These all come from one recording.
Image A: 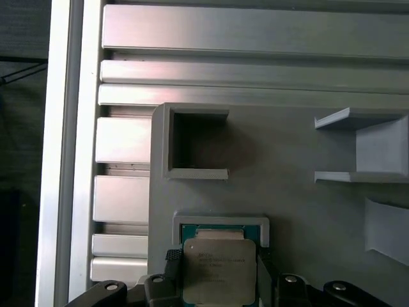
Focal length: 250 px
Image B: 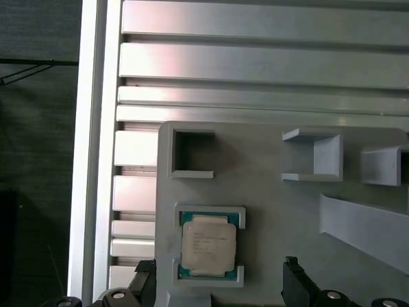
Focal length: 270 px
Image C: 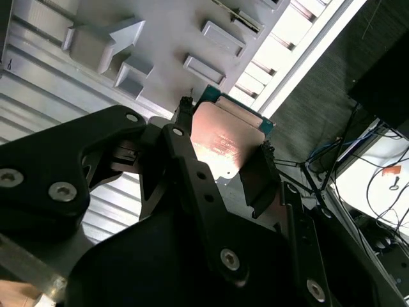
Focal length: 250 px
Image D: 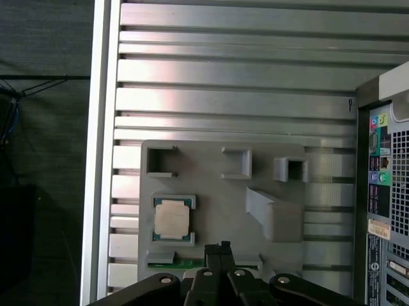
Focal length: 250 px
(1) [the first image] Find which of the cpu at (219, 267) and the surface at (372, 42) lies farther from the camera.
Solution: The surface at (372, 42) lies farther out.
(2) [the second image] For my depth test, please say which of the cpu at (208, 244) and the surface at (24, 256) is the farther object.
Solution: The surface at (24, 256) is further away.
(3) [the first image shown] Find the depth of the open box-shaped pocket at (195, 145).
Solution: 0.165m.
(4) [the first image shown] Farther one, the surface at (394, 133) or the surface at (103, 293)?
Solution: Probably the surface at (394, 133).
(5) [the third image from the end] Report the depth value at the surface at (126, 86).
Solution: I'd say 0.247m.
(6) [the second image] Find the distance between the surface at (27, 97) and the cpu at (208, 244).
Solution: Roughly 1.203m in a straight line.
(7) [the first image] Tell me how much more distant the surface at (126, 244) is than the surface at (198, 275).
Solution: Approximately 0.025m.
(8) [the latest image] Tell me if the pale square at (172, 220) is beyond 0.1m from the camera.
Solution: yes
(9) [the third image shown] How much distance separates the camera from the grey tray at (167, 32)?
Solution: 0.321m or so.
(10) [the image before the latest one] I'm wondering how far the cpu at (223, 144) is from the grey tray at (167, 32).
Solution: I get 0.235m.
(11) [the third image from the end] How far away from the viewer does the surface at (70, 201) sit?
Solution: That's 1.087m.
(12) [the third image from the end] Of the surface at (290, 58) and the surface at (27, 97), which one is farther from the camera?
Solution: The surface at (27, 97) is deeper.
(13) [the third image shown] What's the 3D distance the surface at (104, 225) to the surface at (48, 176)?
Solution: Roughly 0.508m in a straight line.
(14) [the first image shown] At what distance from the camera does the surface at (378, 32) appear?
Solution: Depth: 0.175m.
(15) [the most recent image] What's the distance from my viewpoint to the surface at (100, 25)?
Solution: Looks like 0.348m.
